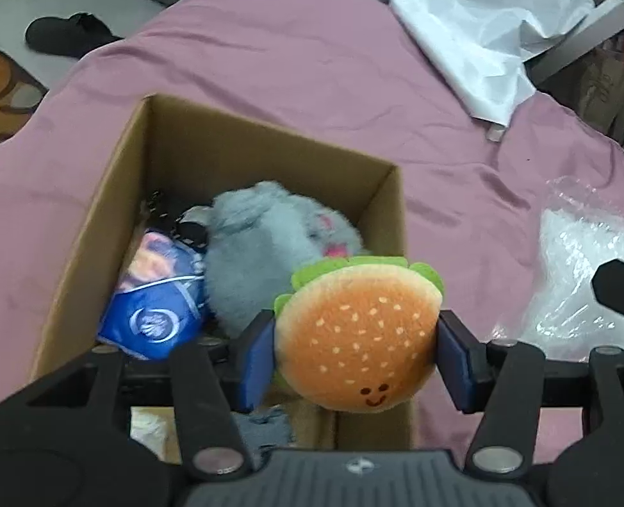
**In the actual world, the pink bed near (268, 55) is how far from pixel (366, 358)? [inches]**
About 15.3 in.

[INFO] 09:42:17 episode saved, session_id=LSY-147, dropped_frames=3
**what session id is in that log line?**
The session id is LSY-147.

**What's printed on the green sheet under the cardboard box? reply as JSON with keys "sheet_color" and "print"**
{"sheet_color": "pink/mauve, not green", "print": "none visible, looks plain"}

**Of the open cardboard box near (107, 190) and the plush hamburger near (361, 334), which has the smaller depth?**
The plush hamburger.

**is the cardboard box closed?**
No, it's open.

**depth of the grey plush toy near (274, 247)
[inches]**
About 9.1 in.

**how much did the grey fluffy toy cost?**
Can't tell the price of the grey toy from a photo.

